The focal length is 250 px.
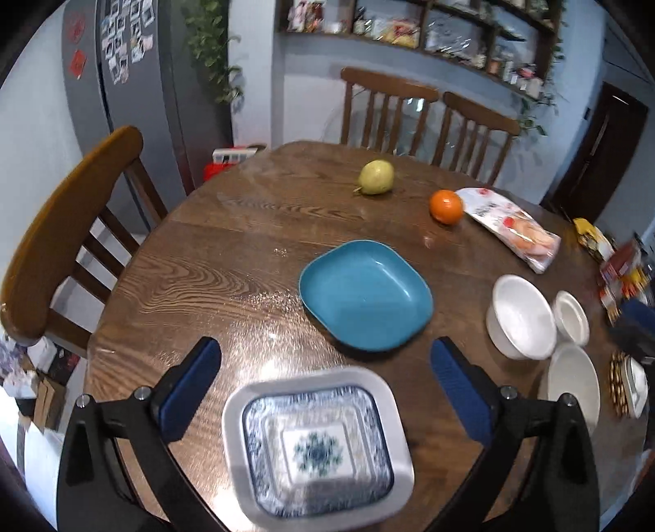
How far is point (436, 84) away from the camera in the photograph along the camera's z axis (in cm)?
93.3

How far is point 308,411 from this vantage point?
0.650 ft

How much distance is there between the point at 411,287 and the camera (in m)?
0.293

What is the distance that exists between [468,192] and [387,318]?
1.150 ft

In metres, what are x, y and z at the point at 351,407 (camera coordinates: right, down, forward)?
(0.021, 0.128, 0.203)

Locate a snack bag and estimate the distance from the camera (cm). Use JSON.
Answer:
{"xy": [512, 227], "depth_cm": 36.2}

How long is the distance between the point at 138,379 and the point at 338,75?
1397 mm

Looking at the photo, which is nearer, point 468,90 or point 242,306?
point 242,306

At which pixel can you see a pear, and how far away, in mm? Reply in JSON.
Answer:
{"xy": [376, 177], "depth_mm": 395}

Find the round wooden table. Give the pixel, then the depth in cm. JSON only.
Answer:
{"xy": [229, 262], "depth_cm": 29.9}

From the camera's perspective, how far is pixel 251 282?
285 mm

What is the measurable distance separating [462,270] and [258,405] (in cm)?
31.5

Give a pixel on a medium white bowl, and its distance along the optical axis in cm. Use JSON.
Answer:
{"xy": [522, 317], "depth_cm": 27.6}

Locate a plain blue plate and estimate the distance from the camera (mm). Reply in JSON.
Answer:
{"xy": [364, 295], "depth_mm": 285}

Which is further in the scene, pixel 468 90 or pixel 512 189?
pixel 512 189

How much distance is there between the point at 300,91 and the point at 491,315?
53.82 inches

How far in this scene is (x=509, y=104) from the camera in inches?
34.20

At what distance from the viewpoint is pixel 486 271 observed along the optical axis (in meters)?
0.331

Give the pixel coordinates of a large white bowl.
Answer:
(573, 389)

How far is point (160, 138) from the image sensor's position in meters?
0.771

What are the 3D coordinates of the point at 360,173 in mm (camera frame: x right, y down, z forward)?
(56, -164, 416)

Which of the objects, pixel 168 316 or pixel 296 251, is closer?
pixel 168 316

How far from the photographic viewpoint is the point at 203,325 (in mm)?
242
